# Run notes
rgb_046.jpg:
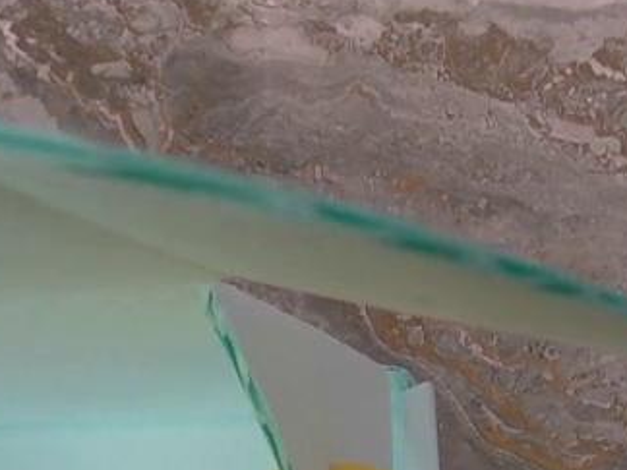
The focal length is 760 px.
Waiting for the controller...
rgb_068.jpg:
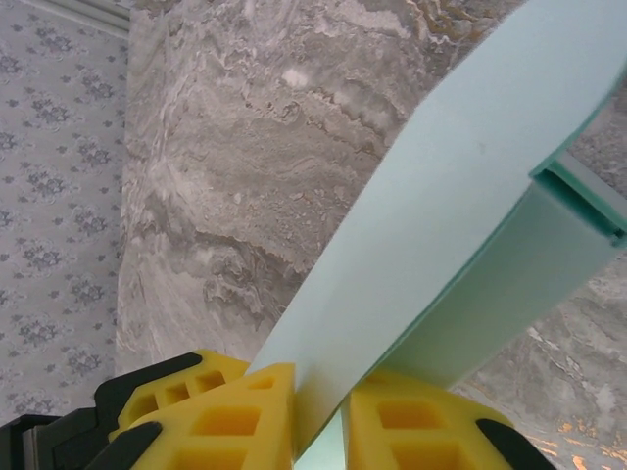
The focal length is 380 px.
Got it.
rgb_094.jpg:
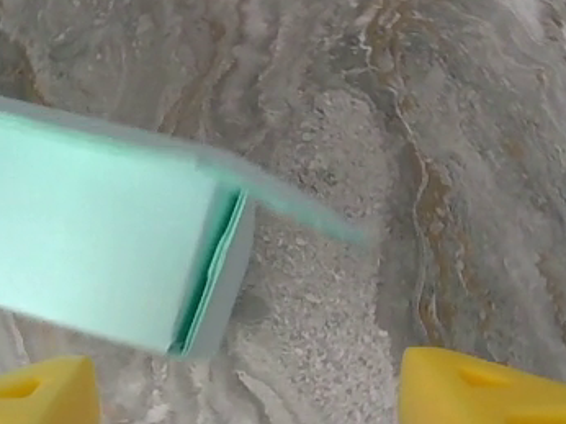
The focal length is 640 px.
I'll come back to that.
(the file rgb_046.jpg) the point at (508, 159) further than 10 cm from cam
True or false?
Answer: true
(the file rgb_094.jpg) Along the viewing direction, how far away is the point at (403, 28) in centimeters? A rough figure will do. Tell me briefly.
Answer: The distance between the lens and the point at (403, 28) is 29 cm.
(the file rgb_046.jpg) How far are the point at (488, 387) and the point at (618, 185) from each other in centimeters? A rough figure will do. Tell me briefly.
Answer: The straight-line distance between the point at (488, 387) and the point at (618, 185) is 7 cm.
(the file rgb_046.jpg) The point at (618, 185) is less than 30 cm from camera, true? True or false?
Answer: true
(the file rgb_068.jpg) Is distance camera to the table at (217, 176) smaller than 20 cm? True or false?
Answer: false
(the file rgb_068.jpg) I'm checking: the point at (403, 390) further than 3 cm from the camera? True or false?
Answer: true
